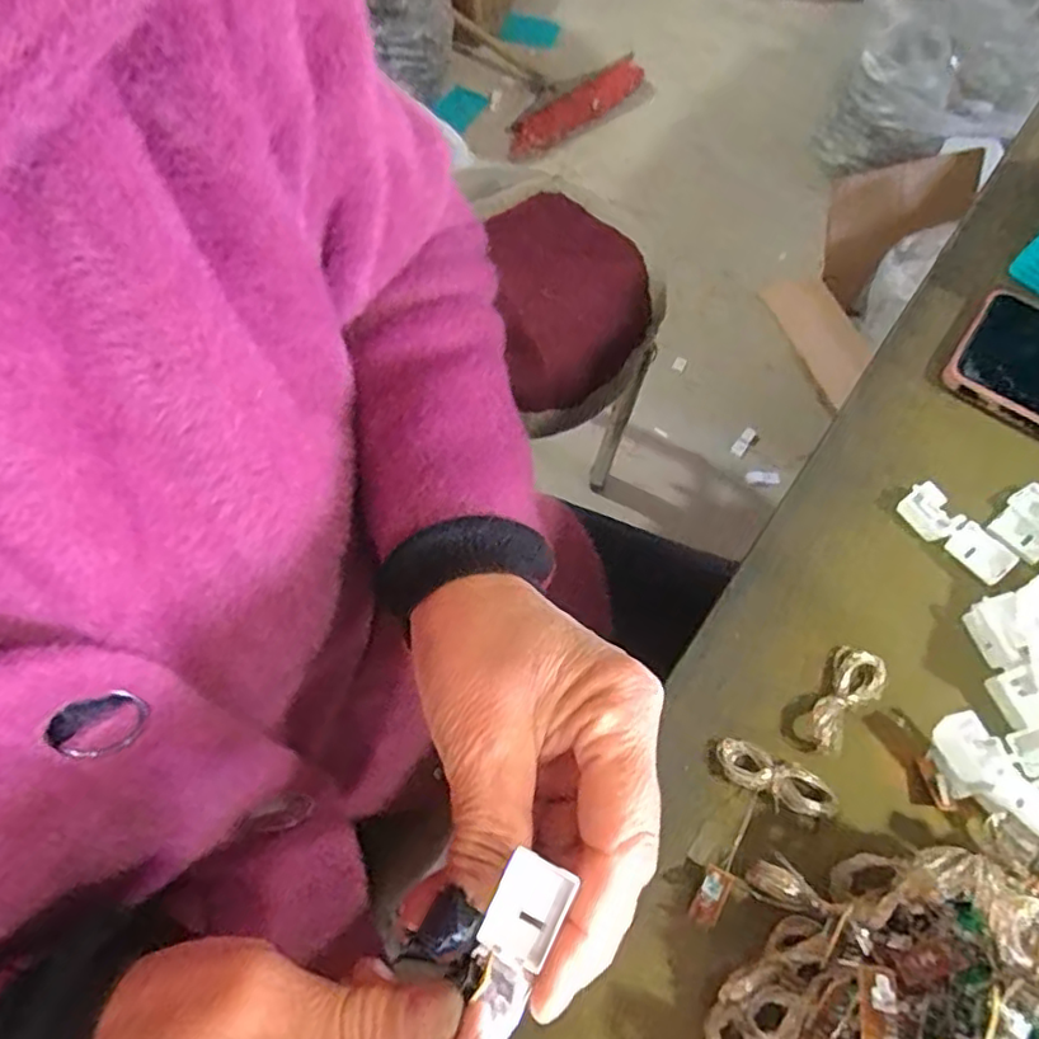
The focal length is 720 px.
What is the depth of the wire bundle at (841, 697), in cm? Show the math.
Edge pixels: (864, 650), (828, 753)
Physical size ≈ 4.9 cm
Size in the image = √((864 − 828)² + (753 − 650)²) = 109 px
Depth = focal length × physical size ÷ size in the image = 720 × 4.9 ÷ 109 = 32.4 cm
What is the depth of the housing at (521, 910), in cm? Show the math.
Edge pixels: (548, 861), (502, 961)
Physical size ≈ 3.1 cm
Size in the image = √((548 − 502)² + (961 − 861)²) = 110 px
Depth = focal length × physical size ÷ size in the image = 720 × 3.1 ÷ 110 = 20.3 cm
